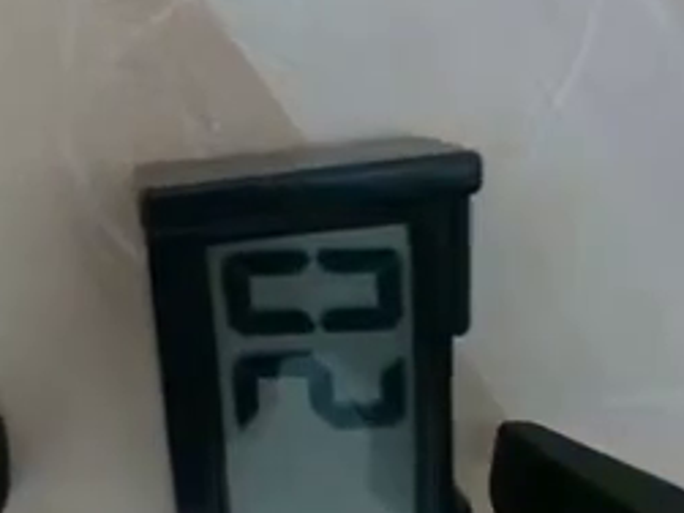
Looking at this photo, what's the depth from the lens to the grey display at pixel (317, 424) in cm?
approximately 9.8 cm
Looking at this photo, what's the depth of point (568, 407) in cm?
approximately 11.7 cm
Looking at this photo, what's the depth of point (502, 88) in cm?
approximately 10.4 cm
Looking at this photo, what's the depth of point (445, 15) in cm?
approximately 10.0 cm
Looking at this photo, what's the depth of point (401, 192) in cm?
approximately 9.3 cm
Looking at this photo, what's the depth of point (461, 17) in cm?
approximately 10.1 cm
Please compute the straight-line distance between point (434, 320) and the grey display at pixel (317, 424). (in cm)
approximately 1.7 cm
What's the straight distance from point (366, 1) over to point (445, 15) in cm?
approximately 0.9 cm
